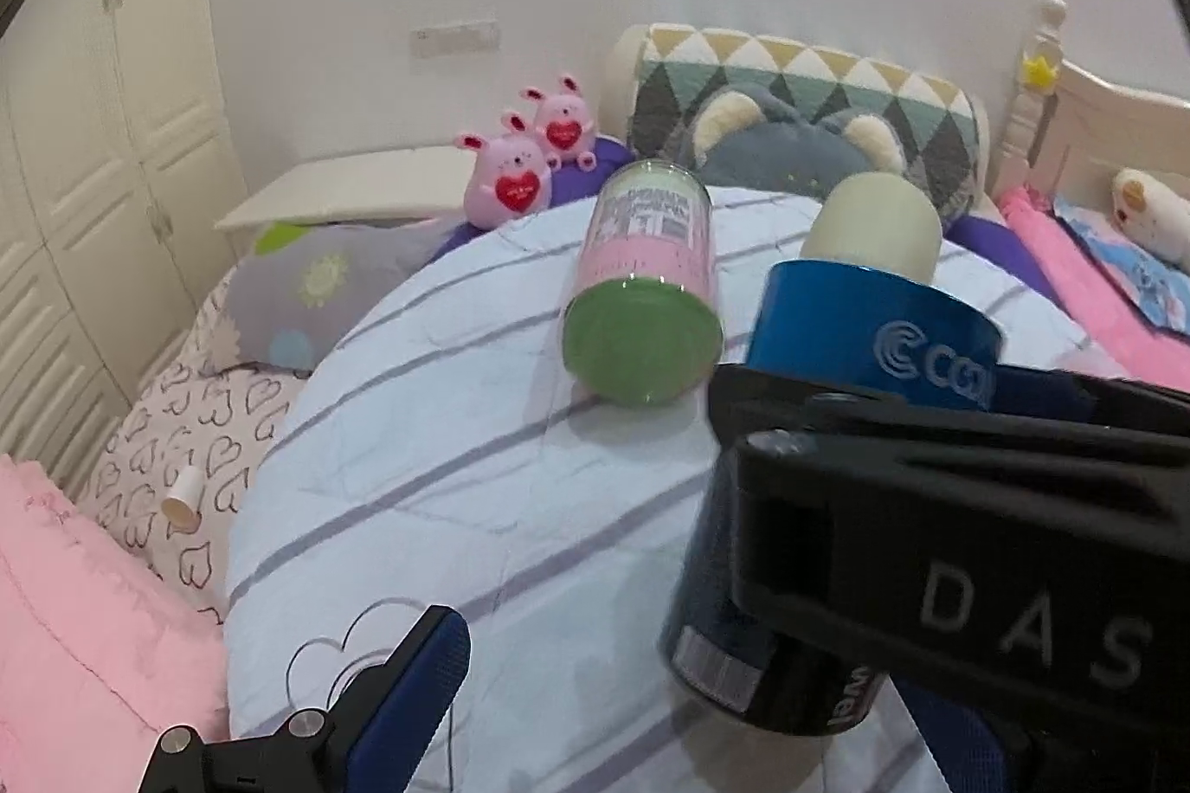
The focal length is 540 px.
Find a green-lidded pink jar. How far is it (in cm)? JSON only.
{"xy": [640, 334], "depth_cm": 19.3}
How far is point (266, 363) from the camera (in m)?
0.773
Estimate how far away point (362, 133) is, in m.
1.060
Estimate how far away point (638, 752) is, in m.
0.136
